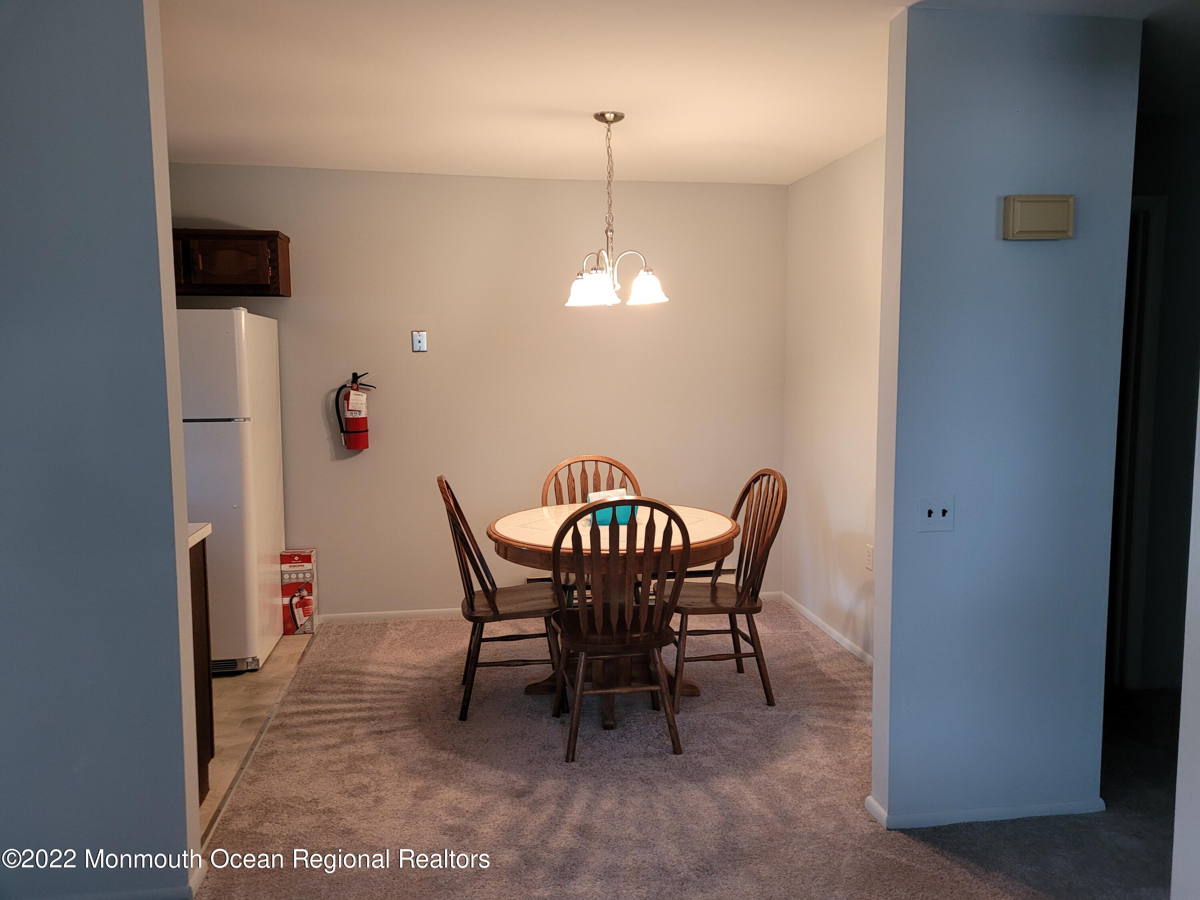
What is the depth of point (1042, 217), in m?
2.63
